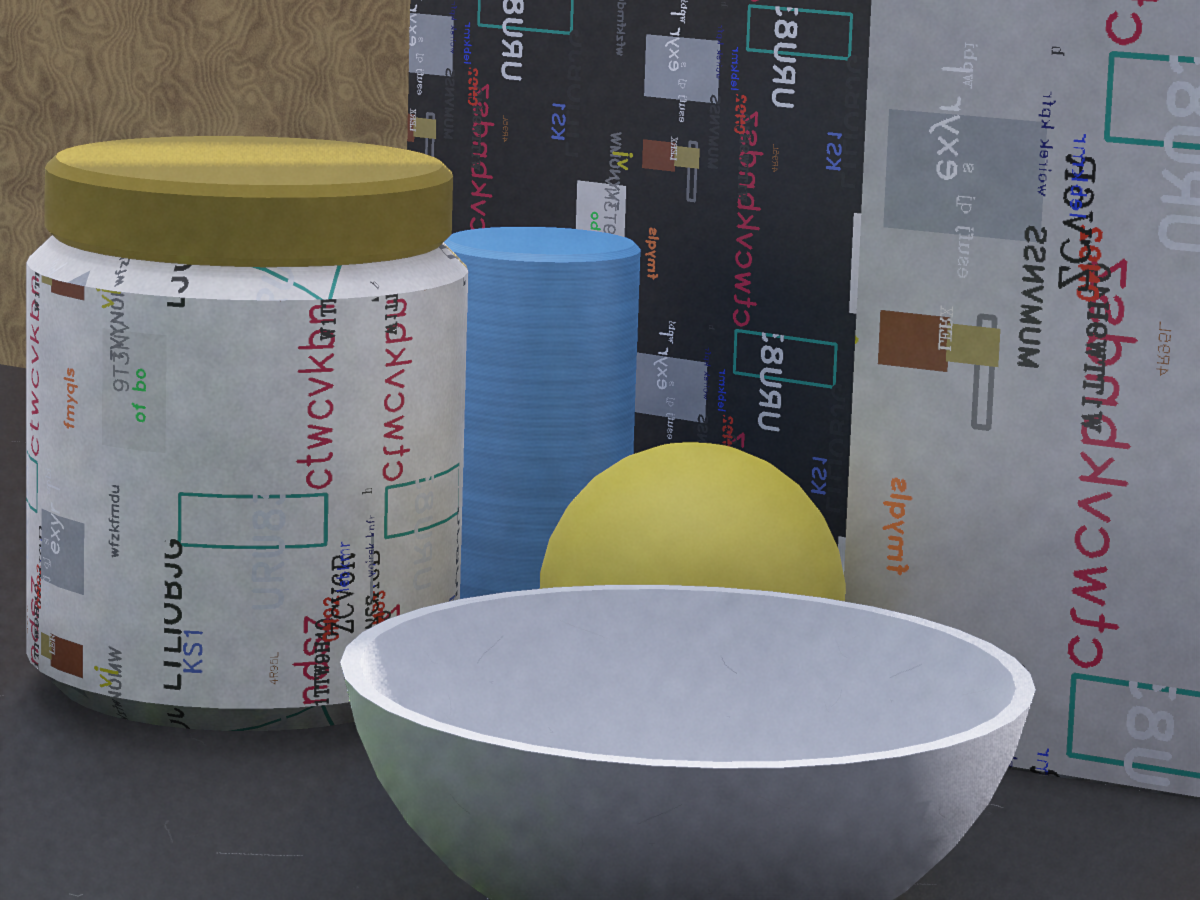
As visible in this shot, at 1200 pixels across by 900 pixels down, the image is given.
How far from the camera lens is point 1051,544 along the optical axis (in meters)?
0.650

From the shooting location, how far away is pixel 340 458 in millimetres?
658

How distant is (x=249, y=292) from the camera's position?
64.8 centimetres

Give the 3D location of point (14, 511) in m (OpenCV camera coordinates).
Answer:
(-0.136, 0.014, 0.841)

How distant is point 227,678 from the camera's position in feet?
2.168

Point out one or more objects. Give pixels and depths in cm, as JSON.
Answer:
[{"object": "jar", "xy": [238, 421], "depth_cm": 65.1}]

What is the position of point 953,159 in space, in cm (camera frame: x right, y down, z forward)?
(6.3, -5.2, 64.6)

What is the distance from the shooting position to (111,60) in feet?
4.214

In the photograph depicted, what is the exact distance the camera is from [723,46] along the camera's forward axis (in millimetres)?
774

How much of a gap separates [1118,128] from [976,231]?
1.27 inches

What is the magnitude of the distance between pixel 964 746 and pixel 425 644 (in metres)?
0.104

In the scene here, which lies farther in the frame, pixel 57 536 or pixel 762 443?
pixel 762 443

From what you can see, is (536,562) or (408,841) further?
(536,562)

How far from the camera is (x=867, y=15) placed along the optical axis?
29.68 inches

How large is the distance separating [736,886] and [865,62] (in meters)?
0.271

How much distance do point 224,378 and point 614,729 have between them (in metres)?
0.099

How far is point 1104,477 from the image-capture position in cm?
64.3
